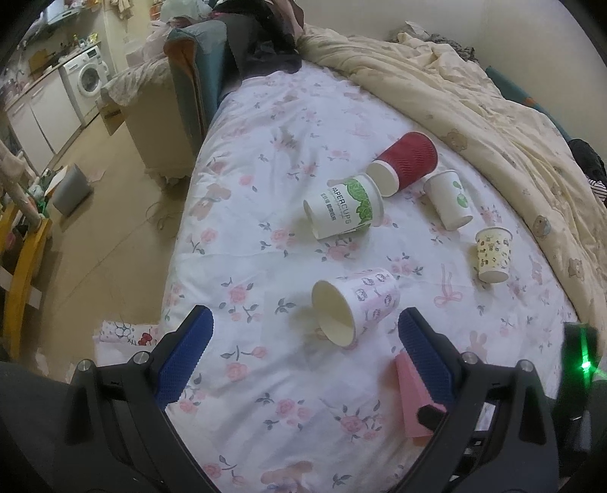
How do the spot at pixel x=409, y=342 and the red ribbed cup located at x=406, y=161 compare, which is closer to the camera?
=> the spot at pixel x=409, y=342
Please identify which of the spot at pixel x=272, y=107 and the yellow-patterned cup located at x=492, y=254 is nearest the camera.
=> the yellow-patterned cup located at x=492, y=254
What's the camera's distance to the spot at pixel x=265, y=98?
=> 17.8 inches
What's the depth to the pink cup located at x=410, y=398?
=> 7.0 inches
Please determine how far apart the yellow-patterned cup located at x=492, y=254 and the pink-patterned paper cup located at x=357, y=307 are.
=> 9.8 inches
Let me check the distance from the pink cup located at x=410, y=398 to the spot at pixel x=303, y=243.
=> 8.6 inches
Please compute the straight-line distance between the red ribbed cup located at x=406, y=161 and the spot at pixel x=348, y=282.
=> 9.3 inches
